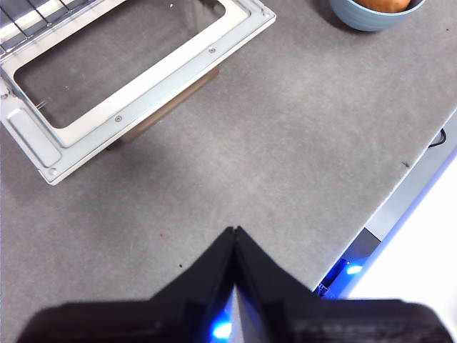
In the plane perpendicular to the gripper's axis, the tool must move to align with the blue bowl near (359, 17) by 0.14 m right and 0.11 m up.
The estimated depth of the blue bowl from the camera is 0.38 m.
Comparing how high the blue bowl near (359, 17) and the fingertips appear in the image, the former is higher.
